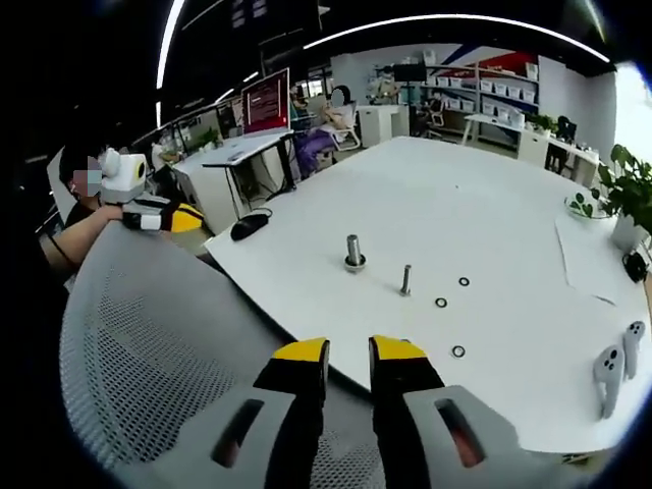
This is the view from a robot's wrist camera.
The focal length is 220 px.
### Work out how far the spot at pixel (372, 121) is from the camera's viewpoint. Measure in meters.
The camera sees the spot at pixel (372, 121) at a depth of 3.37 metres.

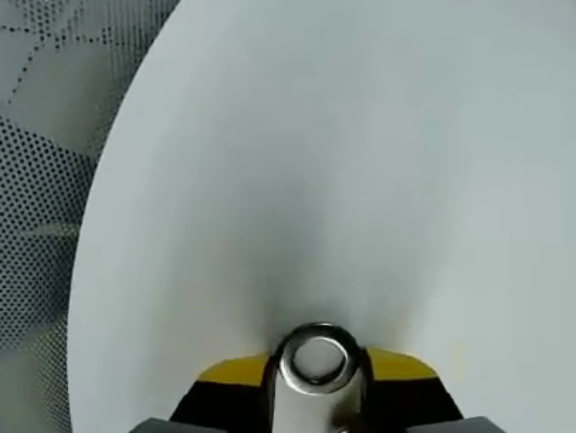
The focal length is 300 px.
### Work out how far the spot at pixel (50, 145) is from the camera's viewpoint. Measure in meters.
The camera sees the spot at pixel (50, 145) at a depth of 0.18 metres.

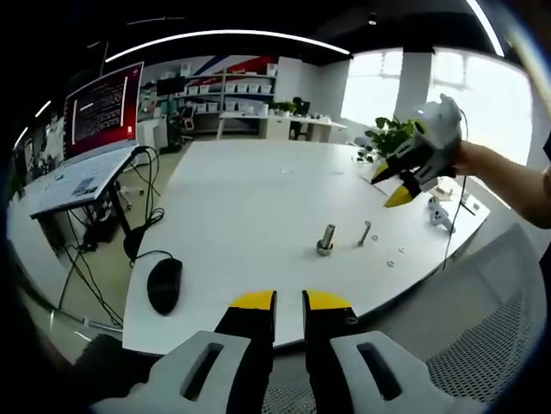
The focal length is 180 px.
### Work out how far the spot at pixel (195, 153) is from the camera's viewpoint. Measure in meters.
The camera sees the spot at pixel (195, 153) at a depth of 0.88 metres.

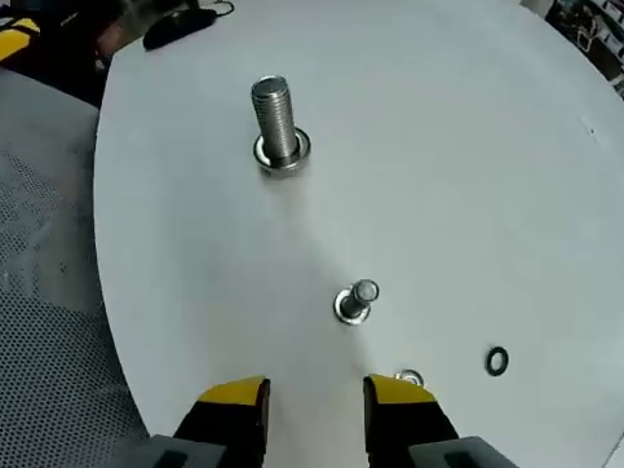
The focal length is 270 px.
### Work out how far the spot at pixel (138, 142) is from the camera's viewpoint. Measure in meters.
The camera sees the spot at pixel (138, 142) at a depth of 0.21 metres.

